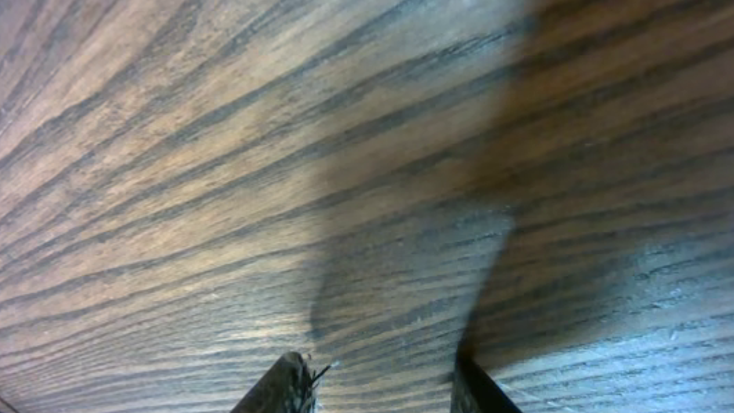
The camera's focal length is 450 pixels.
<question>please estimate depth for the table at <530, 105>
Use meters. Just the number.</question>
<answer>0.061</answer>
<question>Identify the one closer to the camera: pixel <420, 361> or pixel <662, 189>.</question>
<answer>pixel <662, 189></answer>
<question>Give the depth of pixel <431, 154> relative to the camera. Use meters. Just the number.</question>
<answer>0.070</answer>
